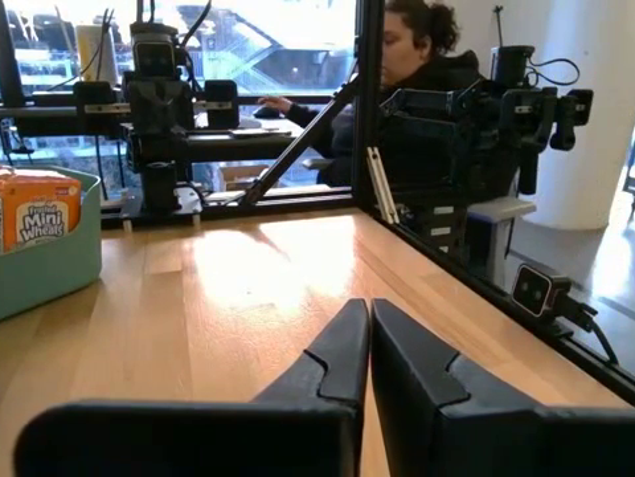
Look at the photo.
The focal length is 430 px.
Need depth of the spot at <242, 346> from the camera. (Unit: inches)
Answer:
15.8 in
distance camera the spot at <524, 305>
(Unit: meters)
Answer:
0.443 m
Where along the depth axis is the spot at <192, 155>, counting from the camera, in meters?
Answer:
0.752 m
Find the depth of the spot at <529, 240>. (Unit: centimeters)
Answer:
308.0 cm
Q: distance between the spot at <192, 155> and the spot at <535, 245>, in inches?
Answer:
112.7 in
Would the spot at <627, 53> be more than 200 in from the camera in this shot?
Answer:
No
